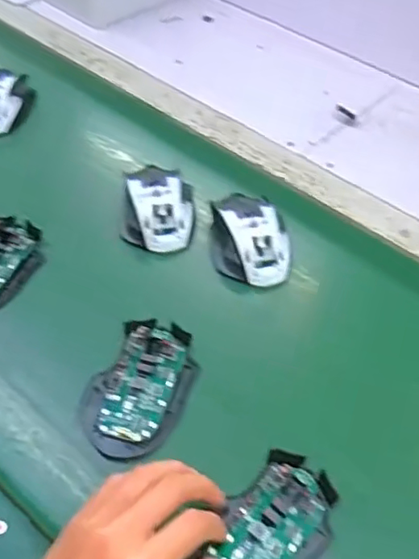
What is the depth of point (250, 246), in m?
0.55
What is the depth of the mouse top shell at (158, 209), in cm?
59.1
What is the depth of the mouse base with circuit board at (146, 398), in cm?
46.8
